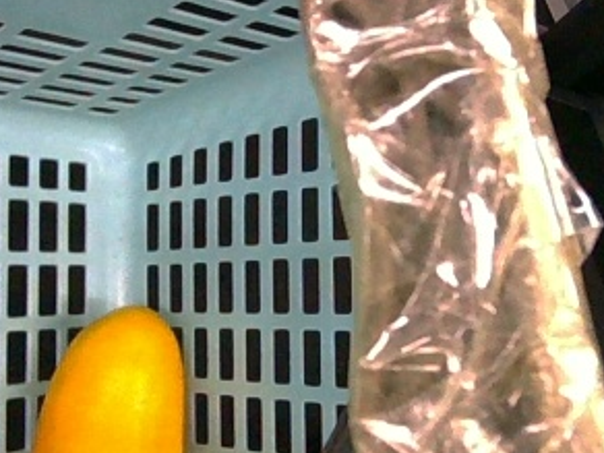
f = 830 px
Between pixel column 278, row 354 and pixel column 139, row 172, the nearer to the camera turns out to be pixel column 278, row 354.
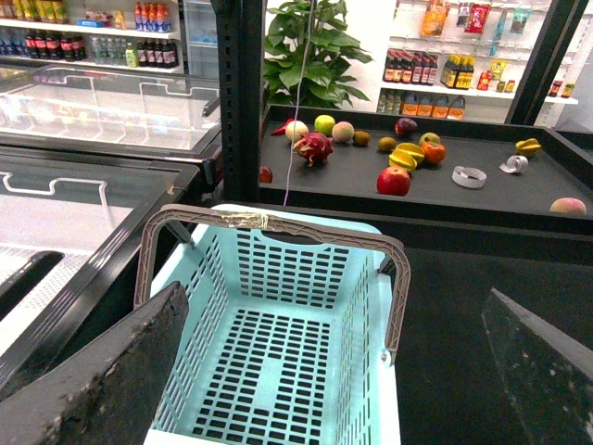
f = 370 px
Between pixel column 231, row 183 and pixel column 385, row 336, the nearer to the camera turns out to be pixel column 385, row 336.
